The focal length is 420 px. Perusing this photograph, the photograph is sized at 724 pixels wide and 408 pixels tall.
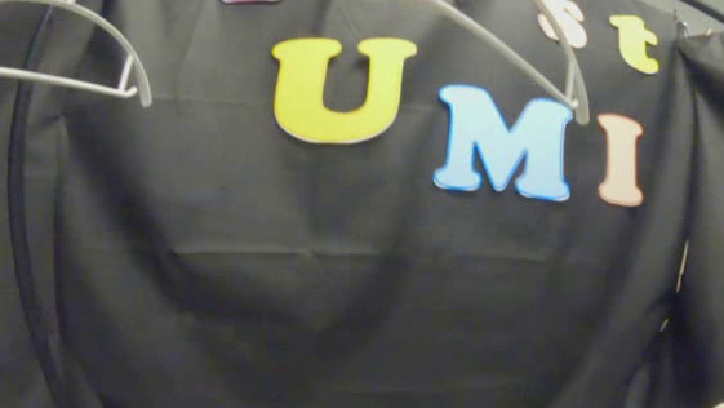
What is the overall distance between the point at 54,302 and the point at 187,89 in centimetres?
61.9

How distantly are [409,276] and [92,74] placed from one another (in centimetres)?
97.1

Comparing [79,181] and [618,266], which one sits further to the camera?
[618,266]

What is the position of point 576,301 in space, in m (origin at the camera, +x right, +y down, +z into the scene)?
(0.574, 0.269, 0.969)

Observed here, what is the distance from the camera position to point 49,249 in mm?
747

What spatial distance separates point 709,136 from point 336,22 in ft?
3.246

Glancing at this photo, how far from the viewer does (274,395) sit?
84.1 cm

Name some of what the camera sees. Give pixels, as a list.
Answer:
- curved black metal rail [20, 222]
- thin white plastic hangers [5, 54]

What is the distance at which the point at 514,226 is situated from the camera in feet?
3.072

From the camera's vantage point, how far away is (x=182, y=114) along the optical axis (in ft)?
2.781

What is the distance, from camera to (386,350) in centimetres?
88.1

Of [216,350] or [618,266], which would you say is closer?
[216,350]

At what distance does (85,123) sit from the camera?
80.3 cm

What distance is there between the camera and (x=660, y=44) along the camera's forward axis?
34.58 inches

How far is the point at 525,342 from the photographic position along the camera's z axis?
37.07 inches

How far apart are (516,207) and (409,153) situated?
0.965 ft

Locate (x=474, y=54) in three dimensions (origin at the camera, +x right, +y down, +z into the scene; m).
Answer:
(0.256, -0.427, 0.928)
